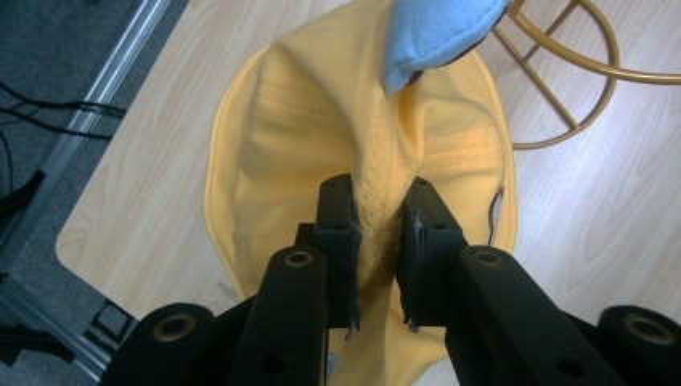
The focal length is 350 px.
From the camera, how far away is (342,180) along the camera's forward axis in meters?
0.11

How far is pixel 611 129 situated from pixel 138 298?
49.2 centimetres

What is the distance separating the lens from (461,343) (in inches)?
2.88

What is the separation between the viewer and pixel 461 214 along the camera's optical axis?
0.13 metres

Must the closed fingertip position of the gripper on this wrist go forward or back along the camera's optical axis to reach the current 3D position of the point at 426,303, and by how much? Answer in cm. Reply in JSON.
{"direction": "back", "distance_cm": 3.0}

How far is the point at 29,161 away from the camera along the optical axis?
111.5 cm

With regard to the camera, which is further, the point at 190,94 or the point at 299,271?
the point at 190,94

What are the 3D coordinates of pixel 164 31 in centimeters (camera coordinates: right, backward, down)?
(-54.0, -107.1, -50.0)

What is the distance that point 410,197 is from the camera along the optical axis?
95mm

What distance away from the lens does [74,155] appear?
1.09 metres

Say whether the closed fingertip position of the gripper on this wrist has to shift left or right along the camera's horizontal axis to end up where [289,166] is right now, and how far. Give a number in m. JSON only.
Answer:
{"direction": "left", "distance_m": 0.032}

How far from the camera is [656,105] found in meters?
0.30

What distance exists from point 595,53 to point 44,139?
1428mm

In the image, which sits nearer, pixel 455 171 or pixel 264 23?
pixel 455 171

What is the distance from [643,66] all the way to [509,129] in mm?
127

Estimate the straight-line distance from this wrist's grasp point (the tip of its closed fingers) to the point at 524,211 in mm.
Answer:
256

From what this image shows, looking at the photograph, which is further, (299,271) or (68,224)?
(68,224)

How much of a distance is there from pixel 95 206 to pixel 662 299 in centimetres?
55.8

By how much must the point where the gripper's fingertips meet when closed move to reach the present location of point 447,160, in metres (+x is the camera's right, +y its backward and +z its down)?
(0.030, -0.018, -0.019)

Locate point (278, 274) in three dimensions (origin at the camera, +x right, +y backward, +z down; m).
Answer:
(-0.012, -0.069, 0.016)

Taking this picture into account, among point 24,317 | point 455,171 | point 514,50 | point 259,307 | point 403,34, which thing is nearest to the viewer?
point 259,307

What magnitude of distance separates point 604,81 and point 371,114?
0.33 m

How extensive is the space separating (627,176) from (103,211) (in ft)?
1.71

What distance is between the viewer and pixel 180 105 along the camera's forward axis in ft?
1.23

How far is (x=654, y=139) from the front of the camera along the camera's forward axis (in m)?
0.30

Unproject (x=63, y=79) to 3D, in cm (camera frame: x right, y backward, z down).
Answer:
(-89.0, -111.4, -36.5)

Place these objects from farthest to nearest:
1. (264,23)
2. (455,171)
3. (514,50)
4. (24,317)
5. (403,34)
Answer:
(24,317)
(264,23)
(514,50)
(455,171)
(403,34)
